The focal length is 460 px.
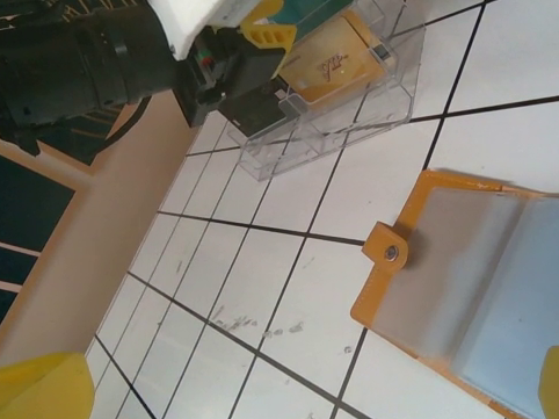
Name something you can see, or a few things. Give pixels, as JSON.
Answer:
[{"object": "clear plastic tray", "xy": [335, 107]}]

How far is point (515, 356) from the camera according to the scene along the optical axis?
0.190 metres

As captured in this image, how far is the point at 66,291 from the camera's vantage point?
2.321 feet

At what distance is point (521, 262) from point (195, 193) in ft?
1.570

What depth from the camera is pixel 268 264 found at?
0.400 m

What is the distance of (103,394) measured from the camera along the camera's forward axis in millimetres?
557

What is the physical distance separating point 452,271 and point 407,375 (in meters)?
0.061

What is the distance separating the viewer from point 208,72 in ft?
0.952

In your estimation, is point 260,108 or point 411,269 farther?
point 260,108

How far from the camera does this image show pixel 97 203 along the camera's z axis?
0.726 meters

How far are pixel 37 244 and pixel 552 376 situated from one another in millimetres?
728

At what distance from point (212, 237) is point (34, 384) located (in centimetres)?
43.9

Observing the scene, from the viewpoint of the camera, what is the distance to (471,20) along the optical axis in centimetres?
33.3

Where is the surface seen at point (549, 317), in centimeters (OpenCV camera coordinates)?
(11.3, 4.5, 18.5)

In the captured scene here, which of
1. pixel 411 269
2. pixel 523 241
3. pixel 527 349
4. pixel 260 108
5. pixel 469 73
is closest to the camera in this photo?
pixel 527 349

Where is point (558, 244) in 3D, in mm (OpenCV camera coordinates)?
(123, 15, 195)

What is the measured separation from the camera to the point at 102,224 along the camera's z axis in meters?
0.729

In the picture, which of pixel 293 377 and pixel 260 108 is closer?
pixel 293 377
